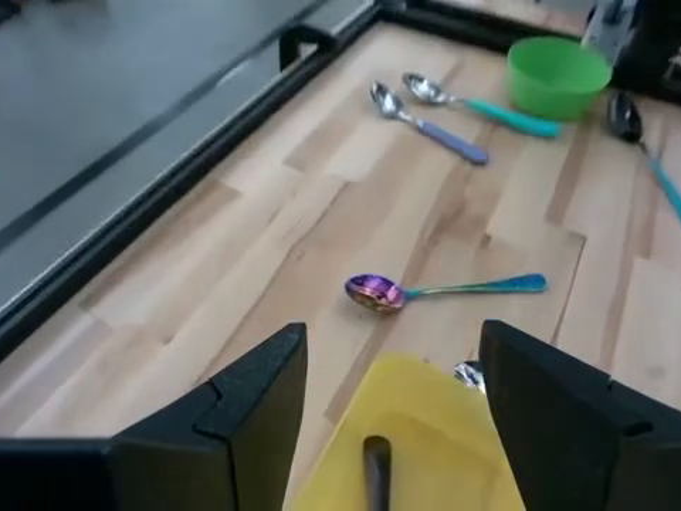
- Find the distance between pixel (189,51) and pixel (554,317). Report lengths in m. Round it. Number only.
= 2.52
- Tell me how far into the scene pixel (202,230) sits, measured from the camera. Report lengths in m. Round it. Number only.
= 0.43
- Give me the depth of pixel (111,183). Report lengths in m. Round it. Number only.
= 1.82
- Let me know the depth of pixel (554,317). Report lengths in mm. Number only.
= 374
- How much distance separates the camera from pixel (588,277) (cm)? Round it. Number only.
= 40
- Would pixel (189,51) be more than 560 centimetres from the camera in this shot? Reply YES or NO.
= NO
